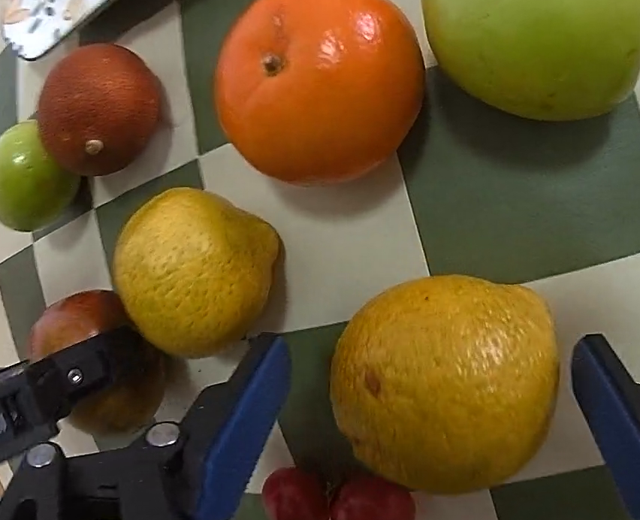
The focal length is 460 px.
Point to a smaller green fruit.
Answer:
(28,189)

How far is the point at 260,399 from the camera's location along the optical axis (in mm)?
105

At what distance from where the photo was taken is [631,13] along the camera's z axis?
76 millimetres

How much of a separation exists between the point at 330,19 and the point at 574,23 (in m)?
0.060

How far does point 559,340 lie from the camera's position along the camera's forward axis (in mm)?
132

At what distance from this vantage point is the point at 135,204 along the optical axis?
0.204 m

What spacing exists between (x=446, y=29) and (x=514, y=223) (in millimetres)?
64

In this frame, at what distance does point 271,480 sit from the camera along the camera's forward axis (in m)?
0.175

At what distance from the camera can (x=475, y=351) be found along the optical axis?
9.9cm

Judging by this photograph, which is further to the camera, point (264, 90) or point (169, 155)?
point (169, 155)

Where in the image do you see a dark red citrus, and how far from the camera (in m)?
(98, 110), 0.152 m

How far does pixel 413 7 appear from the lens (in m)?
0.136

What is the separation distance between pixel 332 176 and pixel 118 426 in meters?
0.137

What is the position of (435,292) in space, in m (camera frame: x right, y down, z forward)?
(0.028, 0.008, 0.110)

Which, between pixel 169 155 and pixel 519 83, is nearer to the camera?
pixel 519 83

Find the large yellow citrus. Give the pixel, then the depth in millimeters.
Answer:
[444,381], 98 millimeters

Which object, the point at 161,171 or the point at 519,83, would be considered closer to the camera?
the point at 519,83

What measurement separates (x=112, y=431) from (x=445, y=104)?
0.602 feet

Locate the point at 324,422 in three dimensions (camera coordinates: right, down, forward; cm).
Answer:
(0.0, 6.4, 17.5)

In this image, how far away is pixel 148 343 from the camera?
18.1 cm
